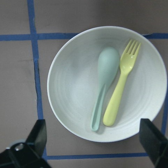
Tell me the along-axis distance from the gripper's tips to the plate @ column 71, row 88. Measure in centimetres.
13.6 centimetres
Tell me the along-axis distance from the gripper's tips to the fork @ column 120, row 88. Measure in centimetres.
13.2 centimetres
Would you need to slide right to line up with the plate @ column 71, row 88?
no
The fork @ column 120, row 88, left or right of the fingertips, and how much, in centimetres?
5.4 centimetres right
